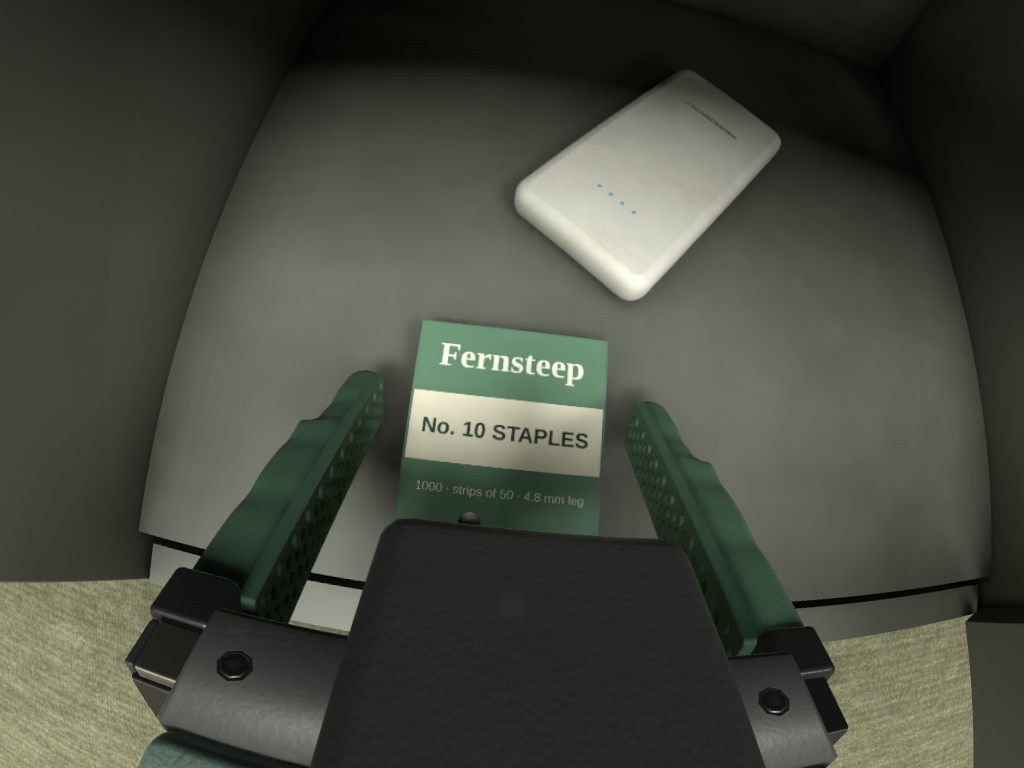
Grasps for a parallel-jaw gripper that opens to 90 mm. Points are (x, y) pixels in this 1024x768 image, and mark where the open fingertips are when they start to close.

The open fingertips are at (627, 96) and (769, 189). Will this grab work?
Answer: Yes

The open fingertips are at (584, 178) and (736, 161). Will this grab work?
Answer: No

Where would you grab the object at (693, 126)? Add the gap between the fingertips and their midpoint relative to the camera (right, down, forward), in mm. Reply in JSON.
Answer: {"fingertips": [[588, 118], [736, 233]], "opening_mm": 90, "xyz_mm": [69, -98, 220]}

